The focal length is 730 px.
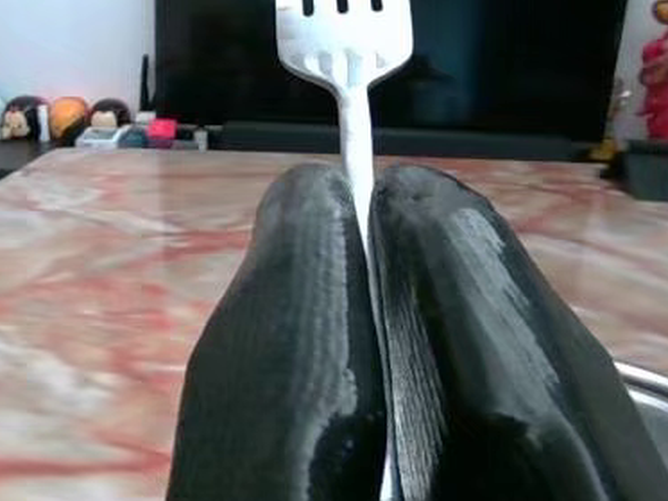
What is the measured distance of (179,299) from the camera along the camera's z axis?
1.698ft

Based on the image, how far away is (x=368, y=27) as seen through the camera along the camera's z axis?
0.396 ft

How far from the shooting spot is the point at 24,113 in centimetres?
178.1

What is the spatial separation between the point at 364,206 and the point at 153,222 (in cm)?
61.1

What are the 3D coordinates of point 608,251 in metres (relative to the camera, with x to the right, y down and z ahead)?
(0.246, 0.000, 0.685)

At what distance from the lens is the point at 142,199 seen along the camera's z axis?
772 millimetres

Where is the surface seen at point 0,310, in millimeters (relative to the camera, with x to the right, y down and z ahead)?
(-232, 42, 479)

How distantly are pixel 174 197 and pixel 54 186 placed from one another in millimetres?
149

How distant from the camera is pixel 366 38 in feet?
0.396

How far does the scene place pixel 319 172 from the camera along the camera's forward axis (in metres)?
0.093

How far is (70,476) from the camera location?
32.1 centimetres

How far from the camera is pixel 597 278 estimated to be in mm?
616

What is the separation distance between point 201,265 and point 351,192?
50.0cm

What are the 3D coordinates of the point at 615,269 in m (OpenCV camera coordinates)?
(0.237, 0.015, 0.643)

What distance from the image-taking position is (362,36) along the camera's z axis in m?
0.121
